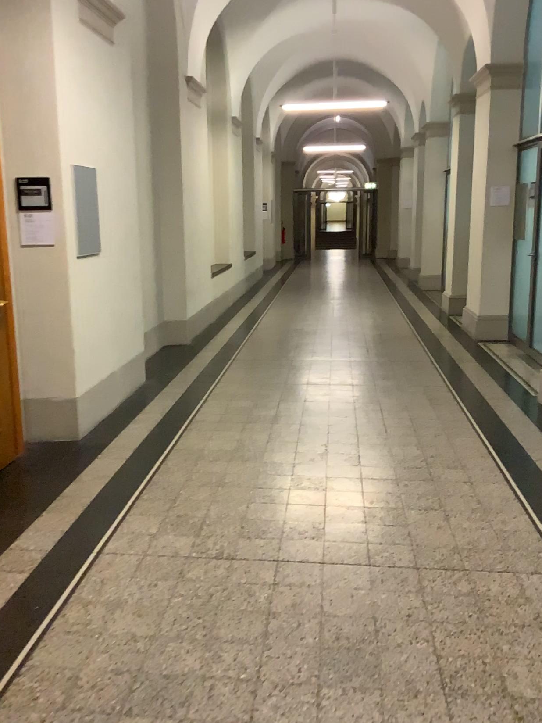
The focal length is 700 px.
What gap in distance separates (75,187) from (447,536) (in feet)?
10.6

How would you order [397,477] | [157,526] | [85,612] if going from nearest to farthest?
1. [85,612]
2. [157,526]
3. [397,477]

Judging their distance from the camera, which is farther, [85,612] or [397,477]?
[397,477]

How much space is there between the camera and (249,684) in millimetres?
2334

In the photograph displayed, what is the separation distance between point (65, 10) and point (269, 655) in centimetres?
399

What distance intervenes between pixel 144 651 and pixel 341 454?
2154 mm

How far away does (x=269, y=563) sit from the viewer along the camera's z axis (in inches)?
122

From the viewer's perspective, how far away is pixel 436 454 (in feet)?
14.5

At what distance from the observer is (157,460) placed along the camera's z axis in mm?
4307

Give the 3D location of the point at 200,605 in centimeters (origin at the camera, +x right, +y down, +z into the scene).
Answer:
(-28, 96, 278)

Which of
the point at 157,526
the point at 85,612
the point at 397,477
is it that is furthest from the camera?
the point at 397,477

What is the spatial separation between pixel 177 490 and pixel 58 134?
2.34m

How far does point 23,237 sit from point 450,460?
2.98 metres

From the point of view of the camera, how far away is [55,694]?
2.27 m

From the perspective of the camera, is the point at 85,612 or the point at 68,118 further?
the point at 68,118

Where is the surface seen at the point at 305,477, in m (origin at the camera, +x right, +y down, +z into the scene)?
(0.20, 0.66, 4.05)

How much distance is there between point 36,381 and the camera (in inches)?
181

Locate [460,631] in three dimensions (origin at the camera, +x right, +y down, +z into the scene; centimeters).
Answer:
(69, 98, 260)

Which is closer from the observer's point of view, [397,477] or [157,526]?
[157,526]

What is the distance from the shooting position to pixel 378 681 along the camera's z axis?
235 centimetres

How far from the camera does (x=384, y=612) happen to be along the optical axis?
8.94ft

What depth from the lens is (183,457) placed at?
14.3 ft

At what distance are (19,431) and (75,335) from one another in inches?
29.3
